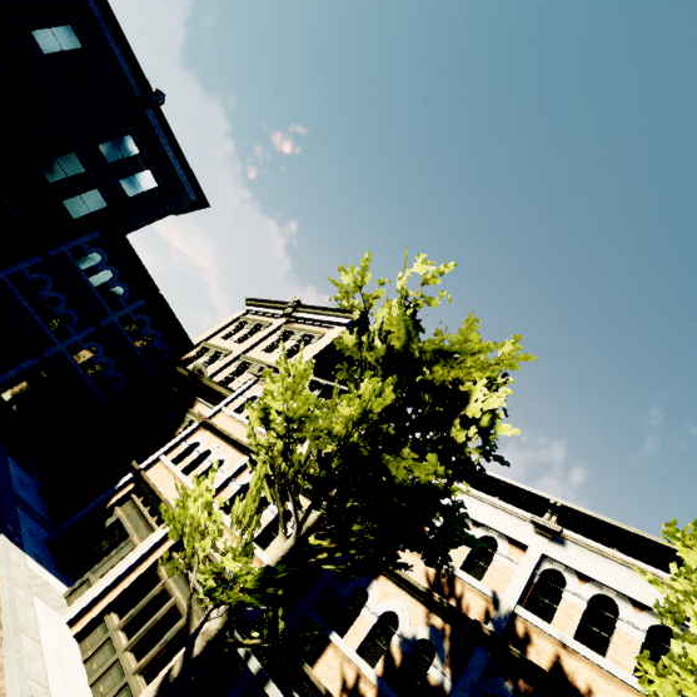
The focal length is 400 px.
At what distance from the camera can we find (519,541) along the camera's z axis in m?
9.59

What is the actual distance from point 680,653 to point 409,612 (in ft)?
18.3

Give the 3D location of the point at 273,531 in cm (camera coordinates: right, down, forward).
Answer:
(-199, 482, 1062)

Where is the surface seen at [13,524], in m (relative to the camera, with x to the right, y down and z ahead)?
(-9.87, 5.18, 11.80)

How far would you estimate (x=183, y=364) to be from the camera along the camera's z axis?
78.5 ft

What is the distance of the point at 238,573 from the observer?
17.4 ft

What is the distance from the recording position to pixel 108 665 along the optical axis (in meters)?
9.02

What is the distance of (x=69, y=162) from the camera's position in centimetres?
1994

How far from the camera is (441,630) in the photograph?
8.73 meters

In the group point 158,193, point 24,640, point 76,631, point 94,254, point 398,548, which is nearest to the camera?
point 398,548

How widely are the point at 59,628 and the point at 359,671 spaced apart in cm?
718

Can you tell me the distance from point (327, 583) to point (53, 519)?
38.1 ft

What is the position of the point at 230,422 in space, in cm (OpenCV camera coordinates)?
(-454, 283, 1547)

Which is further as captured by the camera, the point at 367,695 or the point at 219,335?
the point at 219,335

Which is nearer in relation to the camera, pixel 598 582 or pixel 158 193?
pixel 598 582

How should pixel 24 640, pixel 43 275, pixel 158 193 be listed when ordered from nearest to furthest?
1. pixel 24 640
2. pixel 43 275
3. pixel 158 193

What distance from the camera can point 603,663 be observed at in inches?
289

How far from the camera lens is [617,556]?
8566 millimetres

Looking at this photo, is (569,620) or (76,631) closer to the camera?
(569,620)

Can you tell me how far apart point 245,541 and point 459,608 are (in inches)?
217

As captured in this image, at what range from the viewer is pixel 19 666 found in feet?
23.5

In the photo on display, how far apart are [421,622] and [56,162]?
2453 centimetres

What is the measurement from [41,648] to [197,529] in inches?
213
